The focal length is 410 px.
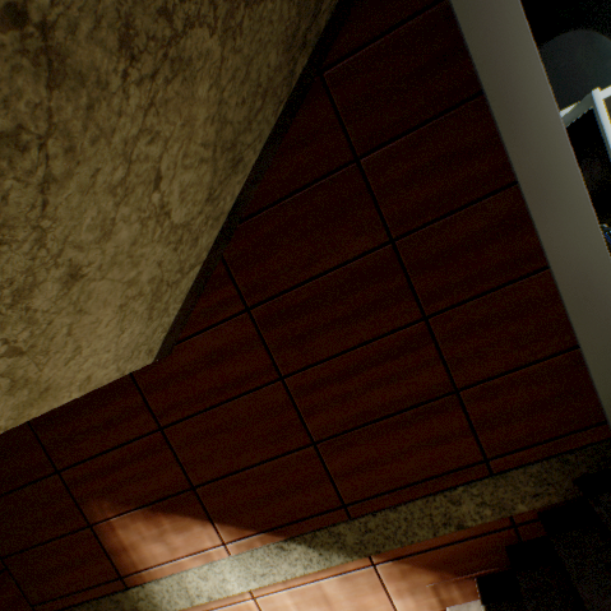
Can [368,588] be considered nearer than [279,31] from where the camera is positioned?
No

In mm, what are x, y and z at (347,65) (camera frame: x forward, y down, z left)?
(2358, -1302, -241)

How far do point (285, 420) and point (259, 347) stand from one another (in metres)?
0.53

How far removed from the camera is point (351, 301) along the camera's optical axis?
8.26ft

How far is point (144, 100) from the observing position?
1.35 meters

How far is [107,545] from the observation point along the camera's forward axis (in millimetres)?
3195

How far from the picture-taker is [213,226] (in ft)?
7.55

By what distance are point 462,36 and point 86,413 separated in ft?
11.1

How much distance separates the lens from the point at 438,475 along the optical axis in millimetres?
2542

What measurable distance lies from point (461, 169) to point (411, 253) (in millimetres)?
521

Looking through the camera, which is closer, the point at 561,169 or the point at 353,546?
the point at 561,169

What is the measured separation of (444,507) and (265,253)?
2.01 m

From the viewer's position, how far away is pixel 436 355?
2447mm

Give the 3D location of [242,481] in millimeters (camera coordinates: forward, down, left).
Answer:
(2855, 1268, 442)

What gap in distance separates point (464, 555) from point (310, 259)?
87.9 inches

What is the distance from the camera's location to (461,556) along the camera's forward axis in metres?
2.58

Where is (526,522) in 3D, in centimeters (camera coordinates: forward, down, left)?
(245, 141, -144)

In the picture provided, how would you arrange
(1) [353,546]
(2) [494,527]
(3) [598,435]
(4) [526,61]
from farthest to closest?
(1) [353,546], (2) [494,527], (3) [598,435], (4) [526,61]

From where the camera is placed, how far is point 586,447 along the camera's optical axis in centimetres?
229

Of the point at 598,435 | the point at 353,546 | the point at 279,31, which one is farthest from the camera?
the point at 353,546

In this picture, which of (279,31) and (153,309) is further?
(153,309)

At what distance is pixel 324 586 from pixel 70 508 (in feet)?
6.84

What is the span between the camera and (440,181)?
7.62ft
